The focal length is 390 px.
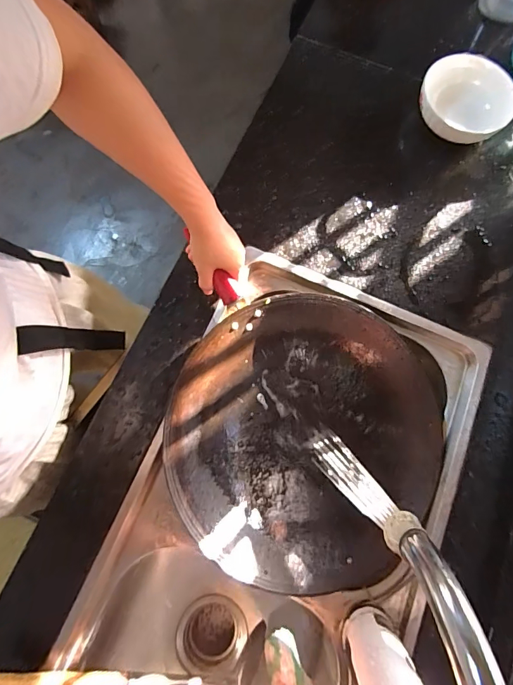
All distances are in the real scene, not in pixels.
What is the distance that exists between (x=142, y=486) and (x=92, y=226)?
3.626ft

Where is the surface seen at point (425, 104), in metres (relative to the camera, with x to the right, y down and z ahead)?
(0.268, -0.378, 0.556)

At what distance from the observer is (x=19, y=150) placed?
1.448 metres

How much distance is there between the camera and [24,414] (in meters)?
0.462

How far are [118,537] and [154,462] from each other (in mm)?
98

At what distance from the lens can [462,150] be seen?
1.946ft

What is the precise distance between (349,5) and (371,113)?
32.49 inches

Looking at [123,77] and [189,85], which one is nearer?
[123,77]

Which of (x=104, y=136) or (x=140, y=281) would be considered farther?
(x=140, y=281)

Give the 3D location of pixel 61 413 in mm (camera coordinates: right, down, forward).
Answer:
(-257, 88, 555)

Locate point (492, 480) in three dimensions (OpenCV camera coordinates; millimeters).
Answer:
(314, 177, 532)

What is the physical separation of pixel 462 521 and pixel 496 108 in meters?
0.622

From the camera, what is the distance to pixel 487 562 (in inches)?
20.21

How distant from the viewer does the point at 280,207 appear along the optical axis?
0.596 m

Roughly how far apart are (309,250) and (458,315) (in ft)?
0.798

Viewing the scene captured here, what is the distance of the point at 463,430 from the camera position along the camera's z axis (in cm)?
55.1

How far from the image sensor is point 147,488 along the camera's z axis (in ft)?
1.823

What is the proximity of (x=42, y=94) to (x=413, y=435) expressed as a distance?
0.585 metres

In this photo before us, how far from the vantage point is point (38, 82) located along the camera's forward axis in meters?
0.263

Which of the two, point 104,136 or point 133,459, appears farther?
point 133,459

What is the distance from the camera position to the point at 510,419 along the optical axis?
540 millimetres

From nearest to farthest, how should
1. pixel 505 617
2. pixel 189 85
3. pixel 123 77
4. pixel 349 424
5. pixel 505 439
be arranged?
pixel 123 77 < pixel 505 617 < pixel 505 439 < pixel 349 424 < pixel 189 85

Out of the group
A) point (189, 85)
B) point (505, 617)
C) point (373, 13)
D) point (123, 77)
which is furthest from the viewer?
point (189, 85)
